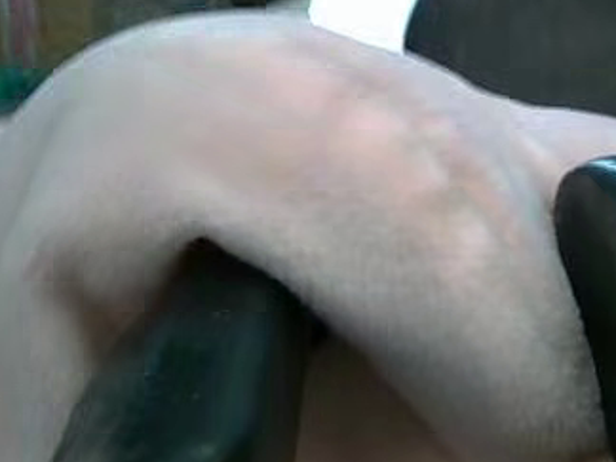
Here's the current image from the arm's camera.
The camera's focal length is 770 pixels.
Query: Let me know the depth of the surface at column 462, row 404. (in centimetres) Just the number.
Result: 7.3
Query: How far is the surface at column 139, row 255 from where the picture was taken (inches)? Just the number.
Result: 2.8
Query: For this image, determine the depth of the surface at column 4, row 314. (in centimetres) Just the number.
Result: 8.2
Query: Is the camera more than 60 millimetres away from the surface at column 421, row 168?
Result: yep
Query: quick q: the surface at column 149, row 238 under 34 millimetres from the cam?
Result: nope
